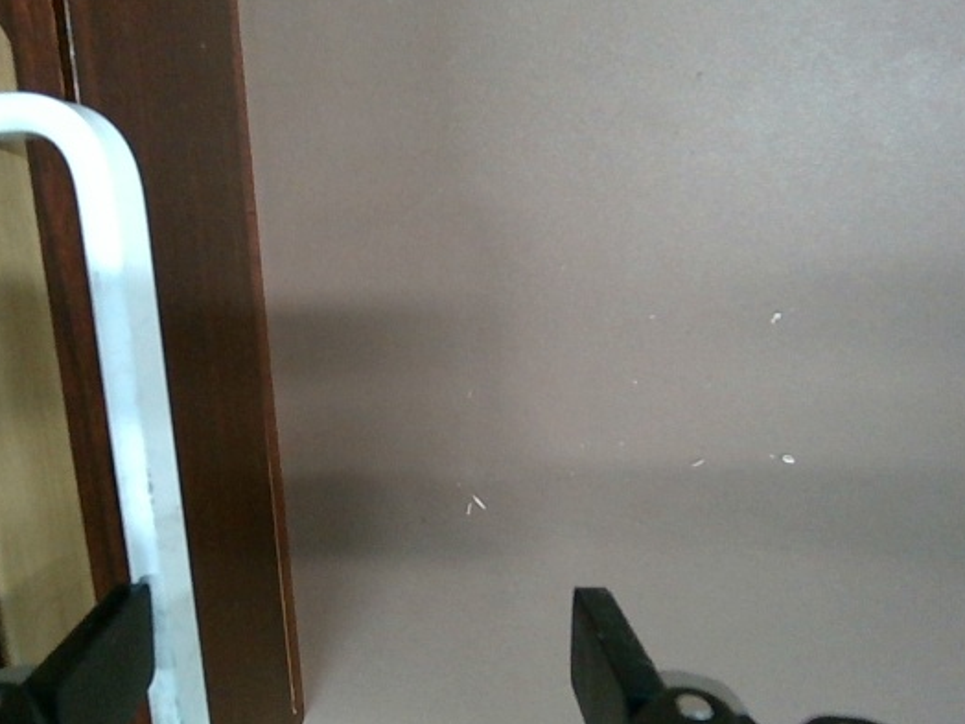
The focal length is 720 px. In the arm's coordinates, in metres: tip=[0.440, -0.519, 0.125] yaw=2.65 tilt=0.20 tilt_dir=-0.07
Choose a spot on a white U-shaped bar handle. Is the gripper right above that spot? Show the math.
White U-shaped bar handle: pixel (96, 153)
Spot straight below the gripper: (442, 450)
Error right in the picture: about -0.042 m
Error up in the picture: about 0.104 m
Picture right, in the arm's axes = (cos(yaw), sin(yaw)) = (cos(2.65), sin(2.65)) = (-0.882, 0.472)
Picture up, in the arm's axes = (-sin(yaw), cos(yaw)) = (-0.472, -0.882)
Move = error right * picture right + error up * picture up = -0.042 * (-0.882, 0.472) + 0.104 * (-0.472, -0.882) = (-0.012, -0.112) m
Goal = tip + move = (0.440, -0.519) + (-0.012, -0.112) = (0.428, -0.631) m
Length of the move = sqrt((-0.012)^2 + (-0.112)^2) = 0.113 m
Lined up (within 0.02 m)? 0.113 >= 0.02, so no
